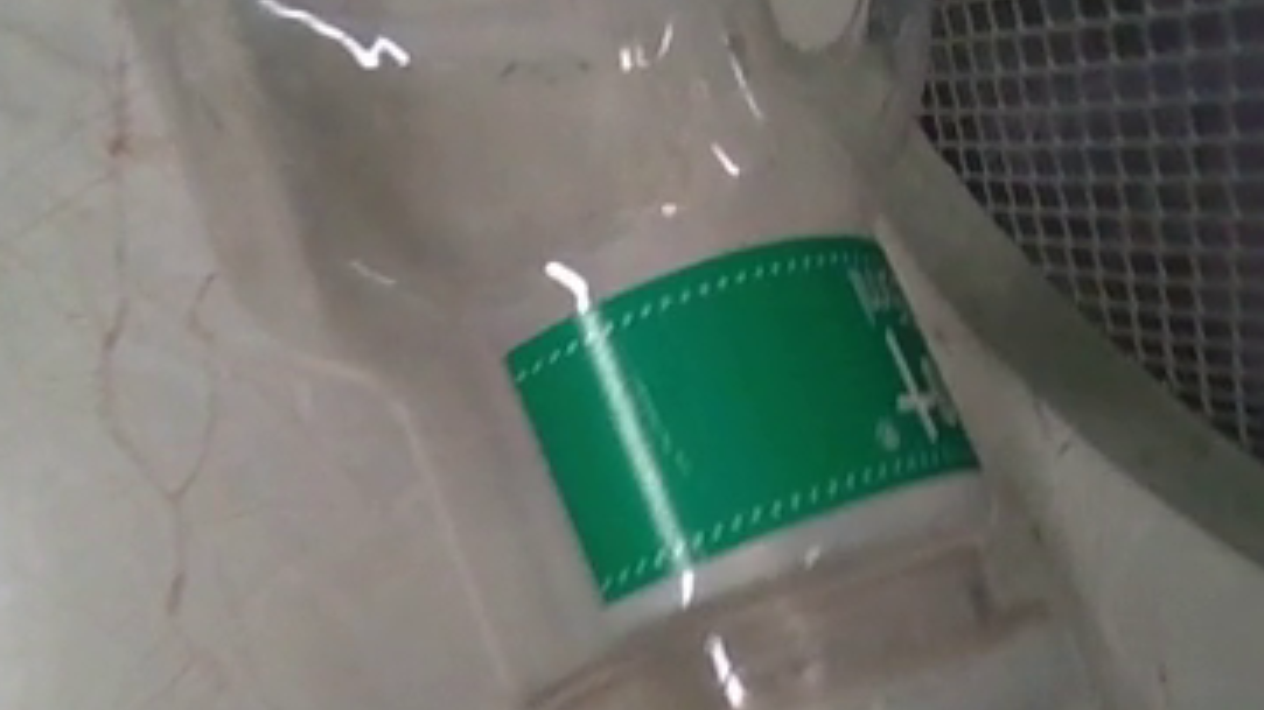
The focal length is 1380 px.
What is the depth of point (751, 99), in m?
0.098
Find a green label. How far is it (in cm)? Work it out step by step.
Position in the image: (754, 389)
Edges: (552, 470), (917, 336)
Span in pixels = √((917 - 552)² + (470 - 336)²) = 389 px
Physical span ≈ 2.7 cm
Distance from the camera = focal length × physical span / span in pixels = 1380 × 2.7 / 389 = 9.6 cm
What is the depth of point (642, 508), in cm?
8.9
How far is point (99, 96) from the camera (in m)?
0.148
